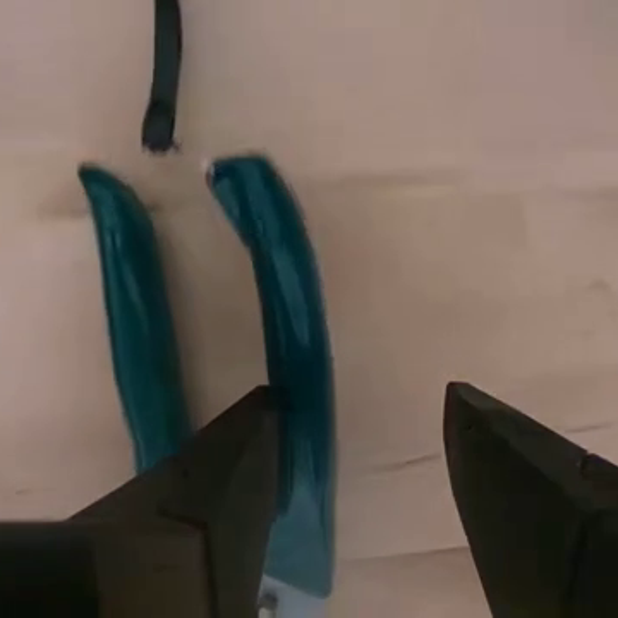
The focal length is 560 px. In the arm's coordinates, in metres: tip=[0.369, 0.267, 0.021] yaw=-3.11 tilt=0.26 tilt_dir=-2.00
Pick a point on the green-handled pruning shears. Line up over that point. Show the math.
Green-handled pruning shears: at (282, 327)
Spot straight below the gripper: (343, 373)
Error right in the picture ≈ -0.017 m
Error up in the picture ≈ 0.015 m
Picture right, in the arm's axes = (cos(yaw), sin(yaw)) = (cos(-3.11), sin(-3.11)) = (-1.000, -0.032)
Picture up, in the arm's axes = (-sin(yaw), cos(yaw)) = (0.032, -1.000)
Move = error right × picture right + error up × picture up = -0.017 × (-1.000, -0.032) + 0.015 × (0.032, -1.000) = (0.017, -0.014) m
New position = tip + move = (0.369, 0.267) + (0.017, -0.014) = (0.386, 0.253) m
Distance to move = √(0.017² + (-0.014)²) = 0.022 m
Already lined up (within 0.02 m)? 0.022 ≥ 0.02, so no
